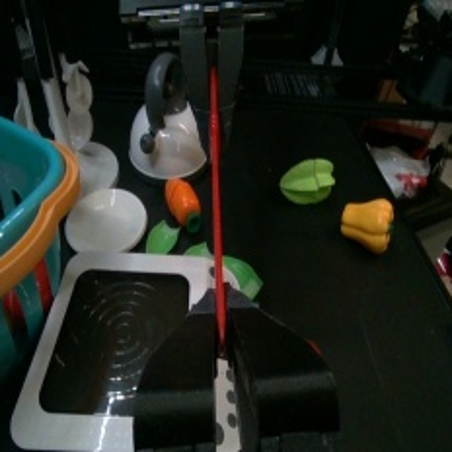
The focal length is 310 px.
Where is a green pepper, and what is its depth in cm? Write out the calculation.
Pixel: (310, 180)
Edge pixels: (279, 185), (333, 178)
Size in pixels = √((333 - 279)² + (185 - 178)²) = 54 px
Real size ≈ 7.4 cm
Depth = focal length · real size / size in pixels = 310 · 7.4 / 54 = 42.5 cm
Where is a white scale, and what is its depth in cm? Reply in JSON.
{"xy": [129, 351], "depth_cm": 24.4}
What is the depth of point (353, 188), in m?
0.464
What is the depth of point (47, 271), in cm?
25.2
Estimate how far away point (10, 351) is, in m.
0.236
